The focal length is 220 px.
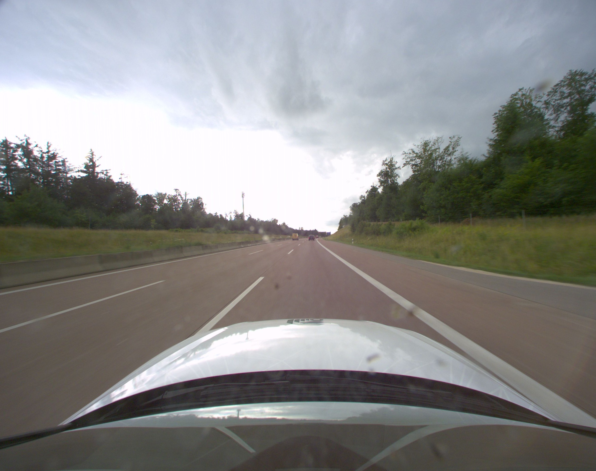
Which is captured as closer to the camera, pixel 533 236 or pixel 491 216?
pixel 533 236

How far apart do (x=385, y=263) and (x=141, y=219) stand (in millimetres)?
90709

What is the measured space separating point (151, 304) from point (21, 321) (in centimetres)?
203

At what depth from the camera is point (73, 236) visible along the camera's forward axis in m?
34.5

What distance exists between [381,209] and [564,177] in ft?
185

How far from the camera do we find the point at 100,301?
5465mm

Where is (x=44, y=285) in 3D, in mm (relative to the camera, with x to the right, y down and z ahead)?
(-8724, 1726, 7536)

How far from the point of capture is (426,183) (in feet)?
146

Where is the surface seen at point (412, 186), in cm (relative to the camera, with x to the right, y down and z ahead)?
(2573, -1103, 5185)

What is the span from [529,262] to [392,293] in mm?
9240

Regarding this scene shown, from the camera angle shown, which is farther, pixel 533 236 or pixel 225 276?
pixel 533 236

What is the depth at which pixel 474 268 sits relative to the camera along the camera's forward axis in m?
9.99

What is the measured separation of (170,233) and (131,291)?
62.2 m

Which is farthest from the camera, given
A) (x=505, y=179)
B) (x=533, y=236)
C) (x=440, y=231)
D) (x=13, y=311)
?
(x=505, y=179)

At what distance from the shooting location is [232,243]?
2967cm

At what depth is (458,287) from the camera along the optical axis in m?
6.29

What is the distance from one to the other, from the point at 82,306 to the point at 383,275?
875 centimetres

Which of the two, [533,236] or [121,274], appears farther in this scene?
[533,236]

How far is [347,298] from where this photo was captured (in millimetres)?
5391

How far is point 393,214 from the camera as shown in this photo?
63478 millimetres

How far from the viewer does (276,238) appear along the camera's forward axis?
219 ft

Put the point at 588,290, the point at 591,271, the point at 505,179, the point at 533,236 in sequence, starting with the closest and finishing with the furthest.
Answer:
the point at 588,290
the point at 591,271
the point at 533,236
the point at 505,179

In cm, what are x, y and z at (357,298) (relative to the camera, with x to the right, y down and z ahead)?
(133, 152, 536)
